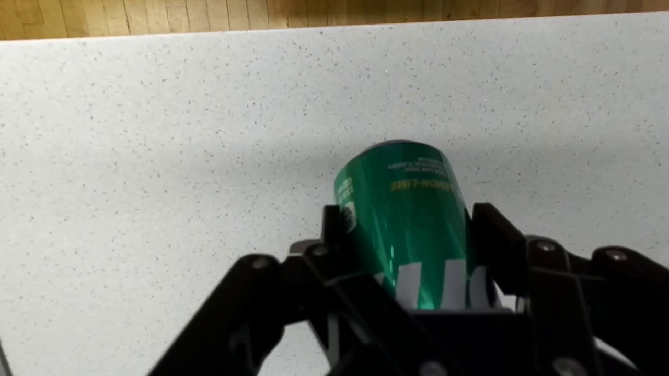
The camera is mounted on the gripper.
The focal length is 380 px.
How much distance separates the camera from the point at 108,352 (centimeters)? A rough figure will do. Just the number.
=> 43
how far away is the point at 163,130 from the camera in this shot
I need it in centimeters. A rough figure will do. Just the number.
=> 37
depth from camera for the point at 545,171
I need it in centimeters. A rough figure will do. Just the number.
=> 40
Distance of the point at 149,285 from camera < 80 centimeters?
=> yep
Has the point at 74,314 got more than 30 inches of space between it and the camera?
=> nope
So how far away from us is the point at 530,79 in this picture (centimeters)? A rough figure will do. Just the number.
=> 37
